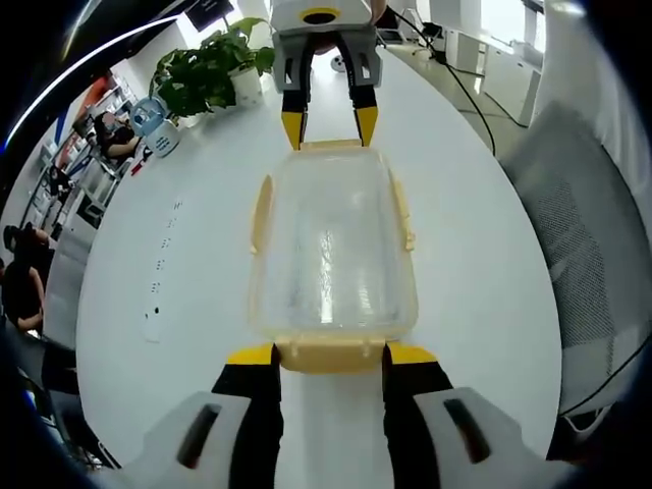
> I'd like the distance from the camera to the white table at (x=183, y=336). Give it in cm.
22.7
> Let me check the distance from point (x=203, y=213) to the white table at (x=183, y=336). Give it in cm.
20.3
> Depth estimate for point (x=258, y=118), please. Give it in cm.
43.4
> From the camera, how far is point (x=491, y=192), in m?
0.248
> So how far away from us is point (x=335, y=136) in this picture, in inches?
13.6
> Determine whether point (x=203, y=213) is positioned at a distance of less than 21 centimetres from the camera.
no
